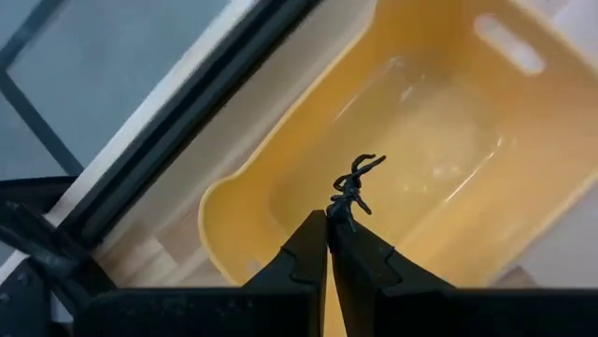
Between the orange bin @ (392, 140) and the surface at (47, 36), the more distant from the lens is the surface at (47, 36).
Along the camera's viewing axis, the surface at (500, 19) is 11.6 cm out.
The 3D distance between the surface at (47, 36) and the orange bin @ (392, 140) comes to 130.4 cm.
